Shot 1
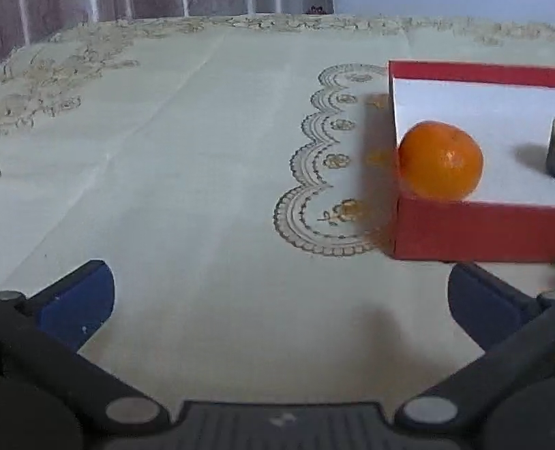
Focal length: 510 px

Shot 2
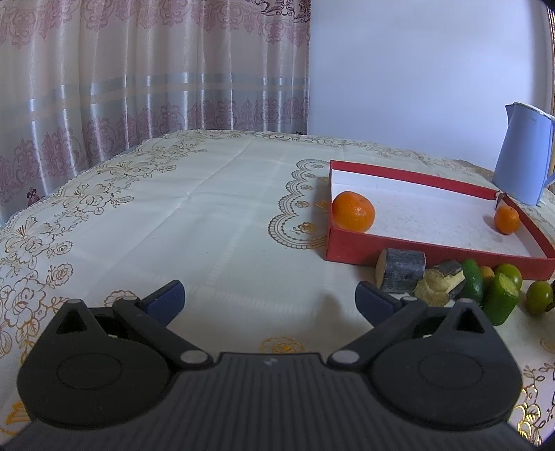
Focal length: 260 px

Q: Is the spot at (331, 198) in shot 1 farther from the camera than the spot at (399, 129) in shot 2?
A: No
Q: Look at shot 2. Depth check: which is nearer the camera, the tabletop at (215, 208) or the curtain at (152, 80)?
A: The tabletop
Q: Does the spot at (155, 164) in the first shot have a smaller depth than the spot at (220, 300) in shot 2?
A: No
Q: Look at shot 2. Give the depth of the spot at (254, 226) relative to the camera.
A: 0.268 m
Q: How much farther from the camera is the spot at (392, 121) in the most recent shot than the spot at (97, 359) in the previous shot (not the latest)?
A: 0.881 m
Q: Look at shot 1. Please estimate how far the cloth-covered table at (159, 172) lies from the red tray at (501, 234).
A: 0.197 m
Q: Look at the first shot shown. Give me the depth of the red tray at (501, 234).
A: 0.208 m
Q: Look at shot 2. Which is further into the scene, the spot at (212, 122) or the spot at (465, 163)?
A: The spot at (212, 122)
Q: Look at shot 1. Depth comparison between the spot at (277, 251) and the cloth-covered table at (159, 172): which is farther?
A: The cloth-covered table at (159, 172)
